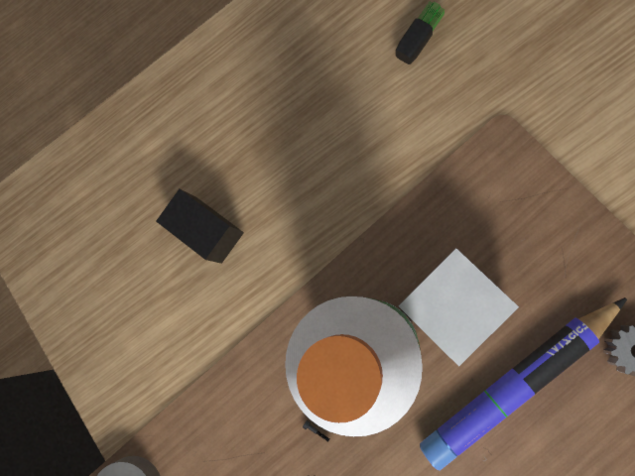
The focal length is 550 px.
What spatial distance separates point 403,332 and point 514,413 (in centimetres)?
13.9

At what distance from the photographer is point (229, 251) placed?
1.213 ft

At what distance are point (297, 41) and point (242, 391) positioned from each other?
0.782 feet

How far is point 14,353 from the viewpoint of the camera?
42.78 inches

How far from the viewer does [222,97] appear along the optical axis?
1.266 ft

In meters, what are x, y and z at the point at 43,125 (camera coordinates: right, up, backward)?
(-0.566, 0.232, -1.138)

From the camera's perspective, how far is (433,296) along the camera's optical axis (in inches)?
11.81

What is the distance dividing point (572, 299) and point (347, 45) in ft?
0.71

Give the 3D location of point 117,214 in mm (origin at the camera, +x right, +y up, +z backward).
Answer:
(-141, 16, -389)

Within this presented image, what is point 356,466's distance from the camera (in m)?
0.34

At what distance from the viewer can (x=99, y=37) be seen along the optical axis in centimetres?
114.1

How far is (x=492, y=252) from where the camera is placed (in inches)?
13.40

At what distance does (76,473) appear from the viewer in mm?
818

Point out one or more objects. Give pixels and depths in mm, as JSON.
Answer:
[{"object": "bolt", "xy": [315, 430], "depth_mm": 341}, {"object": "bottle", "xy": [353, 366], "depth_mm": 195}, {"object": "plug", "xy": [419, 33], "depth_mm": 353}, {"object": "block", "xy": [457, 306], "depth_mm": 297}, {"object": "marker", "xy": [517, 386], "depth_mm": 312}]

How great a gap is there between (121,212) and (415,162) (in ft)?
0.68
